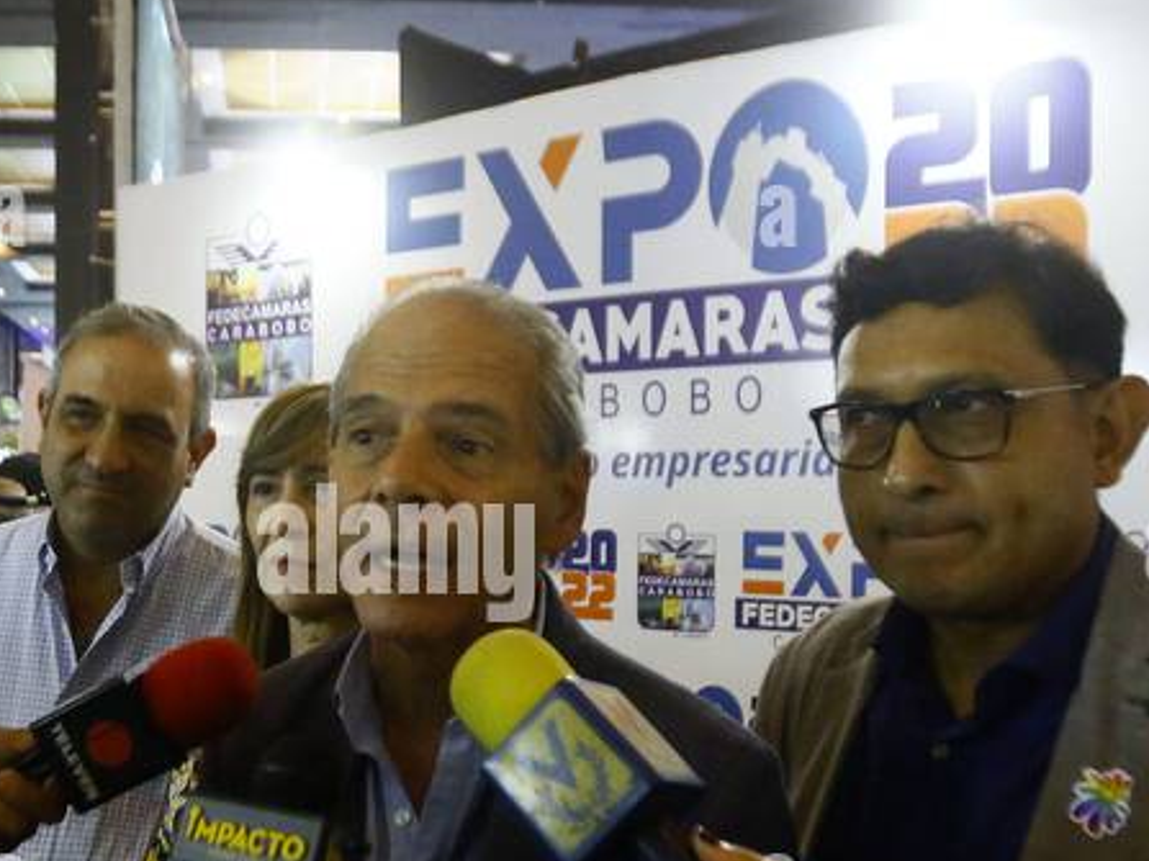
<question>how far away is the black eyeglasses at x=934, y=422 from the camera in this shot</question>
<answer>It's 968 millimeters away.</answer>
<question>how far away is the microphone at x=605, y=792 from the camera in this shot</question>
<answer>It's 703 millimeters away.</answer>
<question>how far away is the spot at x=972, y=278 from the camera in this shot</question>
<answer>It's 978 millimeters away.</answer>
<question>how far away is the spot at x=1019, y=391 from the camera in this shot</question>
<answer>It's 957 millimeters away.</answer>
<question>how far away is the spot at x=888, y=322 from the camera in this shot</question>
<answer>It's 1000 millimeters away.</answer>
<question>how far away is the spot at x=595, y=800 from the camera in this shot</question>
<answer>It's 705 millimeters away.</answer>
